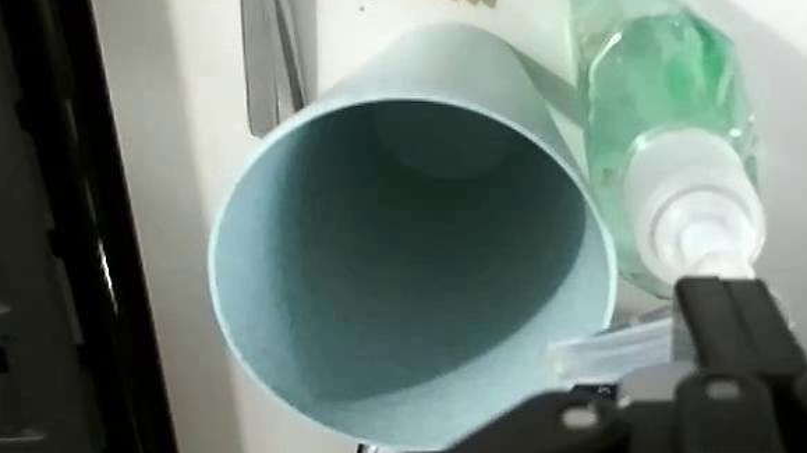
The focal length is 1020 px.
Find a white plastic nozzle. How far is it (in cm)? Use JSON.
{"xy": [697, 219], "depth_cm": 20.1}
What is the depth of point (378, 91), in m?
0.206
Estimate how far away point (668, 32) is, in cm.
25.0
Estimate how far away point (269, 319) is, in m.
0.243
